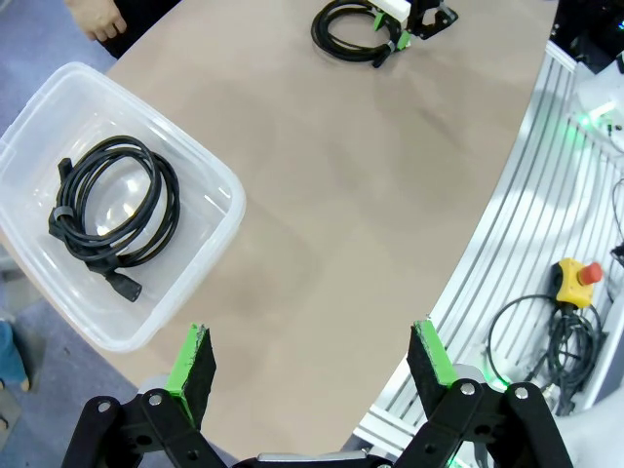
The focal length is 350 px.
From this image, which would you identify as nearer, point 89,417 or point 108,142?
point 89,417

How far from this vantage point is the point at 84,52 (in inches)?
57.56

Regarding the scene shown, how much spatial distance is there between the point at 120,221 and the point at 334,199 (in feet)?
0.90

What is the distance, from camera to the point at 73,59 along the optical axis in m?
1.45

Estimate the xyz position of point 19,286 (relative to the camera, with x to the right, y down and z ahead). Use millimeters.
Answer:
(-1346, 208, 1223)

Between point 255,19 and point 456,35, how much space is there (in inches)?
13.26

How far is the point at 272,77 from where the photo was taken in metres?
0.46

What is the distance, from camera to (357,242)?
42.3cm

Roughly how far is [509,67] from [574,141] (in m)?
0.32

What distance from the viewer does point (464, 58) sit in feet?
1.60

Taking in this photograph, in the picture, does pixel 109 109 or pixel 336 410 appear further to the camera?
pixel 109 109

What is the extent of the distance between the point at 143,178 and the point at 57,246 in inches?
5.76

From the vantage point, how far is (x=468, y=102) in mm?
471

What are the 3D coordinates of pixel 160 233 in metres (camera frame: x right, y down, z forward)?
(-0.173, -0.009, 0.382)

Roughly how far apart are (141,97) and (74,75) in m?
0.12

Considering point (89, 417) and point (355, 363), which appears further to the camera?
point (355, 363)

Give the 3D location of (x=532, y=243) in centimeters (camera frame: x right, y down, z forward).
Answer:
(42.7, 0.4, 59.1)

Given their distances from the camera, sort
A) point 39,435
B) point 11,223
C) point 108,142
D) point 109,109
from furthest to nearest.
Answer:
1. point 39,435
2. point 109,109
3. point 108,142
4. point 11,223

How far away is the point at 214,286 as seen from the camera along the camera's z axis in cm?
40.5

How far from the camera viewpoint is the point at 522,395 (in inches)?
3.41

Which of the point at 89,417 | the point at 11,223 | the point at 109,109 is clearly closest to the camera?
the point at 89,417

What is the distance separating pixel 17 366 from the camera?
1088 mm

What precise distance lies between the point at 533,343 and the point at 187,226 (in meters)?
0.62
